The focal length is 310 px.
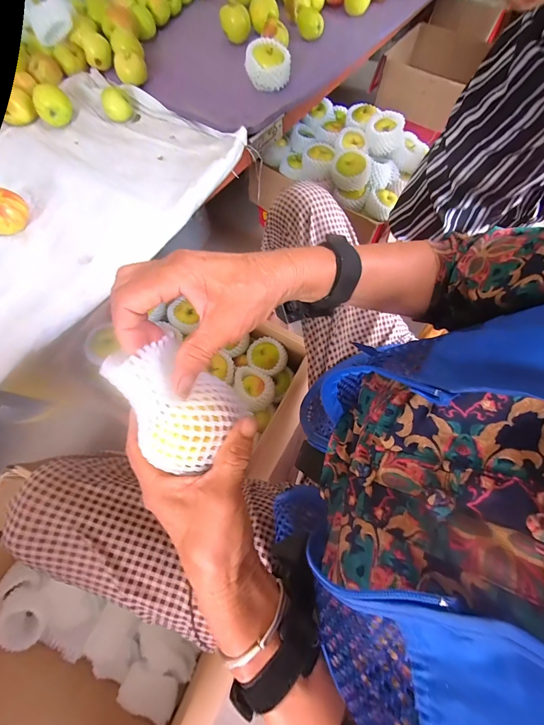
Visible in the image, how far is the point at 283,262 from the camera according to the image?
23.9cm

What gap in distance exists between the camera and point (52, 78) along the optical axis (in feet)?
1.926

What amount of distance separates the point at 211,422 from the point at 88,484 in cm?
19.8

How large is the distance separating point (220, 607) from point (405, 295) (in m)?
0.287

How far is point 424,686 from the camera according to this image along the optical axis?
0.158 meters

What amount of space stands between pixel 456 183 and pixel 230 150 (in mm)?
380

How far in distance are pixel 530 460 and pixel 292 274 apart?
0.598ft

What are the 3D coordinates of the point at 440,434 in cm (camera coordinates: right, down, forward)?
(10.6, 4.2, 19.5)

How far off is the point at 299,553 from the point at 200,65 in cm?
86.6

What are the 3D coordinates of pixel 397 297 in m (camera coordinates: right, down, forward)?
(0.123, -0.067, 0.293)

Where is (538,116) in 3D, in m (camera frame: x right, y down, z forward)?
(0.343, -0.318, 0.350)

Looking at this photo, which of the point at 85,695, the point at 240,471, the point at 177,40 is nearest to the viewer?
the point at 240,471

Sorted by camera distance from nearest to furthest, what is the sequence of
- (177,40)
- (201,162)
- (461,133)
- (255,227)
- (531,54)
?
(531,54), (461,133), (201,162), (177,40), (255,227)

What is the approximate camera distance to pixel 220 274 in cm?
21.5

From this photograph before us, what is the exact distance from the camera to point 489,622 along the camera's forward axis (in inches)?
5.36

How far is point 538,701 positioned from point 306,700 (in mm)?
160

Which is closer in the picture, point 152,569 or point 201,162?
point 152,569

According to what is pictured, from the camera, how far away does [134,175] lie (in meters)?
0.522

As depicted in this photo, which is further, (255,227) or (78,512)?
(255,227)

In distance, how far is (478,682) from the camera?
0.143 m

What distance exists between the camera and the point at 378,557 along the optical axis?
0.649 feet

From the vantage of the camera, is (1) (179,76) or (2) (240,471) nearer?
(2) (240,471)

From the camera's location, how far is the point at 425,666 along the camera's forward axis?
160 mm
